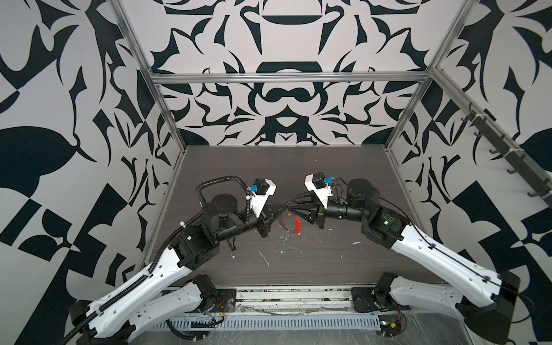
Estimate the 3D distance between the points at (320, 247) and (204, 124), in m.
0.838
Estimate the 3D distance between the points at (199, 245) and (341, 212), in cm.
34.4
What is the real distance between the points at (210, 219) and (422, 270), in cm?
47.0
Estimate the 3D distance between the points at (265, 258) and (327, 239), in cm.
26.7
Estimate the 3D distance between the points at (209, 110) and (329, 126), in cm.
63.2
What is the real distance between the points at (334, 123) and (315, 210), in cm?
73.3
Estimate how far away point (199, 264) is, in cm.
48.6
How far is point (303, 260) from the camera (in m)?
0.844
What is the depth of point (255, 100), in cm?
106.0
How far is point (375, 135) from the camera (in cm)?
123.8
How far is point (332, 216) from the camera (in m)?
0.566
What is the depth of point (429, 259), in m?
0.453
